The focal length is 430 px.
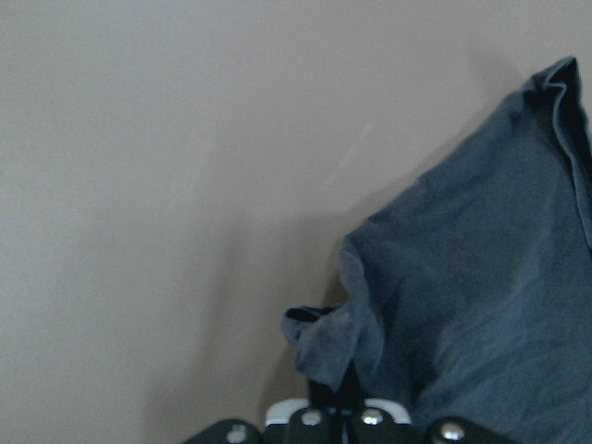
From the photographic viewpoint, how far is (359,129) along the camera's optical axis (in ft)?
0.75

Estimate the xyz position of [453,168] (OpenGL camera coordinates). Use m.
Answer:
(0.087, 0.030, -0.238)

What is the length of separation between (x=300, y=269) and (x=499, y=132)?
14.8 cm

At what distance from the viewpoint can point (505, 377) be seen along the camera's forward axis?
8.76 inches

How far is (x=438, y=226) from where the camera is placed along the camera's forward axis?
22.7cm

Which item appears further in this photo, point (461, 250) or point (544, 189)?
point (544, 189)

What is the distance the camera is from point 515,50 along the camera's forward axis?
285 millimetres

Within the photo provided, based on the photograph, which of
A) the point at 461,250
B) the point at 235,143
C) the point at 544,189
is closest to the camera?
the point at 235,143

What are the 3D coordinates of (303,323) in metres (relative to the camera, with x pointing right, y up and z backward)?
(0.003, -0.037, -0.160)

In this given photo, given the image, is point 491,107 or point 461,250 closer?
point 461,250

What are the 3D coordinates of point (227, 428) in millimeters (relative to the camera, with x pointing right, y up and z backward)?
(-16, -49, -102)

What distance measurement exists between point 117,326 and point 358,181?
0.437ft

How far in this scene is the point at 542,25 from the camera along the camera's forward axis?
0.30 metres

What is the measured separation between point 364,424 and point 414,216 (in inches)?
5.38

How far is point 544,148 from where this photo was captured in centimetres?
26.0

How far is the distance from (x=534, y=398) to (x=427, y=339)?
78mm

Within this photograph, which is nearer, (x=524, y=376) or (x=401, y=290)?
(x=401, y=290)

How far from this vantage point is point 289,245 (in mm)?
206

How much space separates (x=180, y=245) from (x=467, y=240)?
0.15 meters

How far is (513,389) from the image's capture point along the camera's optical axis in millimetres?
223

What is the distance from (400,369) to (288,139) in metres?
0.12

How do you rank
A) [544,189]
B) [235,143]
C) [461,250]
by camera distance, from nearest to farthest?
1. [235,143]
2. [461,250]
3. [544,189]

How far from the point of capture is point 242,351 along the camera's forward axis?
0.632 ft
